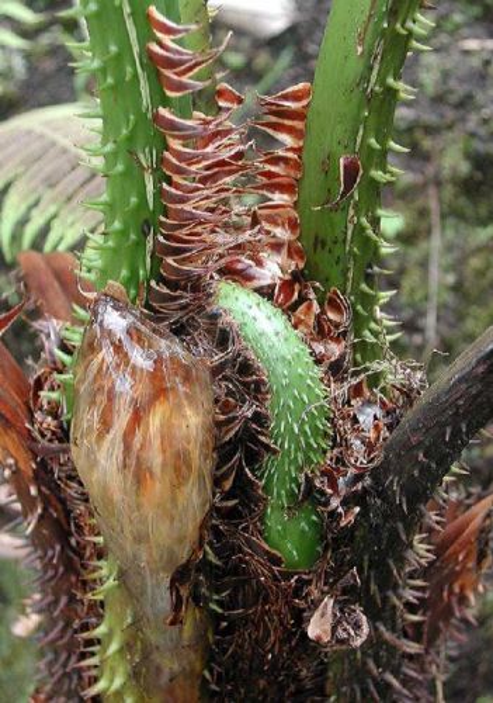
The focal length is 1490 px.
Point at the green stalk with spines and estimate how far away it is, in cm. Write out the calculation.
Pixel: (287, 423)
Opposite edges: (264, 300), (309, 567)
Size in the image = √((309 − 264)² + (567 − 300)²) = 271 px
True size ≈ 15.0 cm
Distance from the camera = focal length × true size / size in the image = 1490 × 15.0 / 271 = 82.5 cm
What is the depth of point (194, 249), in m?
0.81
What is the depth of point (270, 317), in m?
0.83
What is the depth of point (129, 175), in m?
0.79
